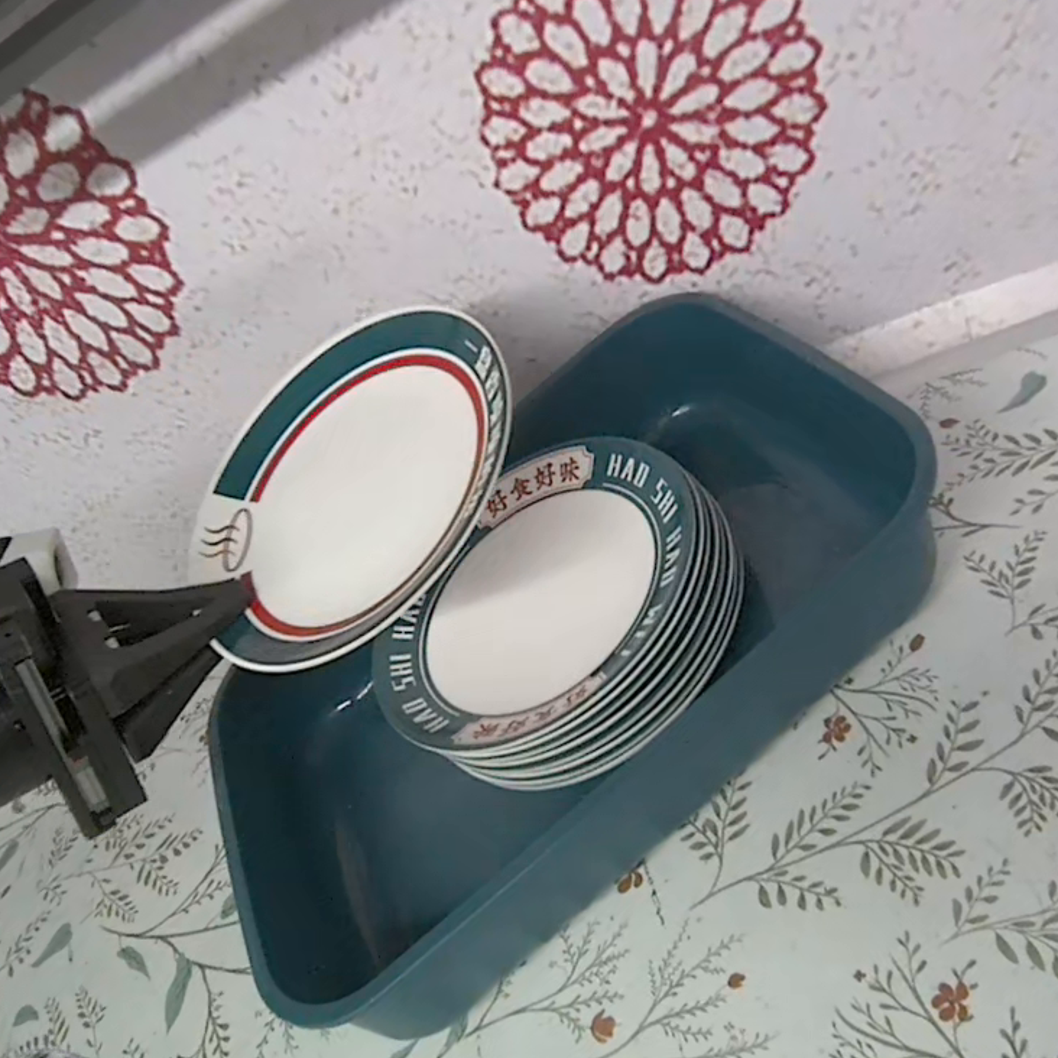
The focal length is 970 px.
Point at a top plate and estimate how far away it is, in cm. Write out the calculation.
Pixel: (341, 506)
Edge pixels: (251, 585), (493, 343)
Span in the image = √((493 − 251)² + (585 − 343)²) = 342 px
True span ≈ 15.6 cm
Depth = focal length × true span ÷ span in the image = 970 × 15.6 ÷ 342 = 44.2 cm
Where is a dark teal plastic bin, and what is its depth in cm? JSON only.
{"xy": [409, 873], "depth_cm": 48.4}
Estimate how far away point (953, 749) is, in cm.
38.8
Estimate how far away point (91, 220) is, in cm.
53.7
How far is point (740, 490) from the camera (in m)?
0.53
